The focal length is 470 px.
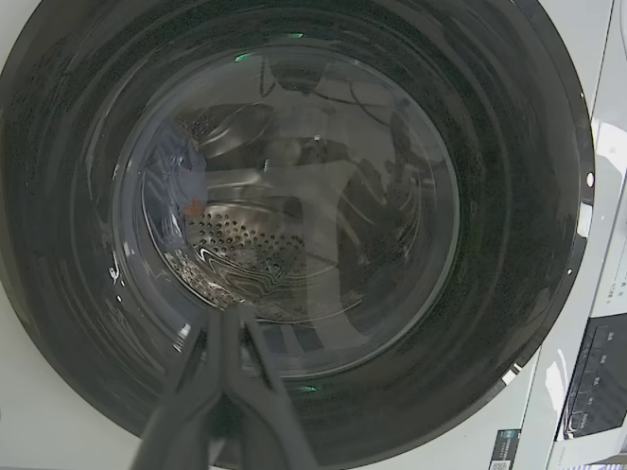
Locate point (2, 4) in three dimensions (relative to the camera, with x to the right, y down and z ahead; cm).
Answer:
(-22.1, -16.7, 29.6)

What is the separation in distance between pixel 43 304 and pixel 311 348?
0.774 ft

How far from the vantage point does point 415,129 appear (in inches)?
14.48

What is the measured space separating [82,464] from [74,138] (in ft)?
1.23

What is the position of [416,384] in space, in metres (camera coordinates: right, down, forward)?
(0.086, 0.129, 0.414)

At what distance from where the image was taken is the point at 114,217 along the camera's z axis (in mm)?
361

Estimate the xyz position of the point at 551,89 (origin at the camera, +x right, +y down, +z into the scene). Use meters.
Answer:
(0.153, -0.095, 0.325)

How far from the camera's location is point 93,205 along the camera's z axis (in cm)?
34.2

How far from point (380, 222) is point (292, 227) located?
0.242 ft

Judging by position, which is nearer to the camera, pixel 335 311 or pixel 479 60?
pixel 479 60

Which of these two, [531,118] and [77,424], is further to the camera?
[77,424]

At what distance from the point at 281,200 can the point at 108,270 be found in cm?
15.9

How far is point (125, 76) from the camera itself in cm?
31.1

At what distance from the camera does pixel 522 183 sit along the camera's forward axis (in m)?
0.35

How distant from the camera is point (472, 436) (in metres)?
0.49

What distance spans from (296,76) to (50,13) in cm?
17.6

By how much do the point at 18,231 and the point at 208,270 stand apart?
0.17 meters

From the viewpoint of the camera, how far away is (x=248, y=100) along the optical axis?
360 mm

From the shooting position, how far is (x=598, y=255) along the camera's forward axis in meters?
0.41

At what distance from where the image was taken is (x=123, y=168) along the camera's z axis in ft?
1.14

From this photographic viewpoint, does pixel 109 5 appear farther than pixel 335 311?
No
